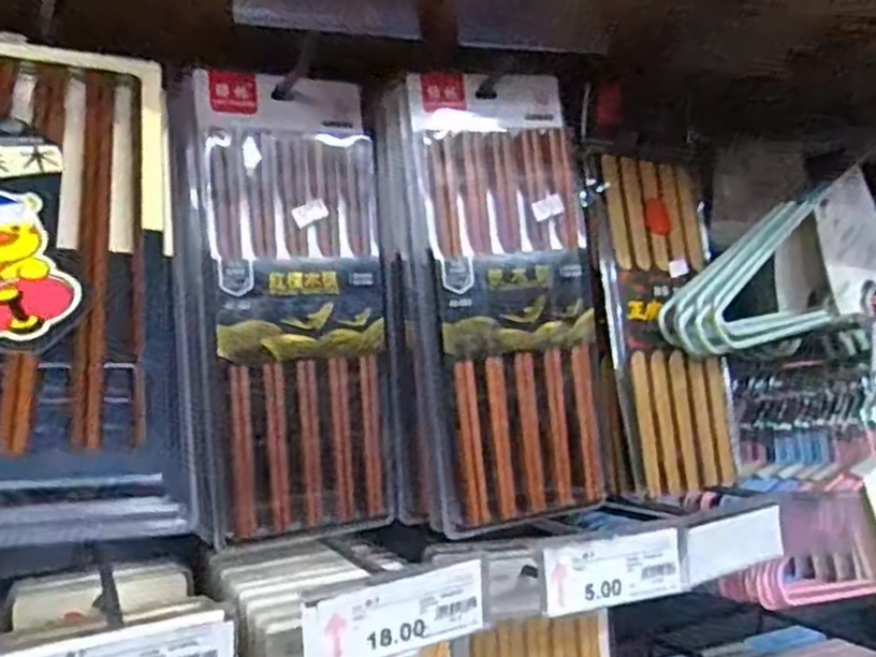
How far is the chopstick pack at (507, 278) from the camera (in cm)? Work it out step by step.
Edges: (476, 74), (510, 524)
True span ≈ 29.9 cm
Span in pixels = sqrt((510 - 476)^2 + (524 - 74)^2) = 451 px
Focal length ≈ 790 px
Distance = focal length * true span / span in pixels = 790 * 29.9 / 451 = 52.4 cm
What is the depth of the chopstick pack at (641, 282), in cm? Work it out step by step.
Edges: (633, 156), (688, 493)
True span ≈ 26.5 cm
Span in pixels = sqrt((688 - 633)^2 + (493 - 156)^2) = 341 px
Distance = focal length * true span / span in pixels = 790 * 26.5 / 341 = 61.4 cm
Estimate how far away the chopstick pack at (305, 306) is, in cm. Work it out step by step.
Edges: (266, 74), (285, 536)
True span ≈ 29.4 cm
Span in pixels = sqrt((285 - 266)^2 + (536 - 74)^2) = 462 px
Distance = focal length * true span / span in pixels = 790 * 29.4 / 462 = 50.3 cm
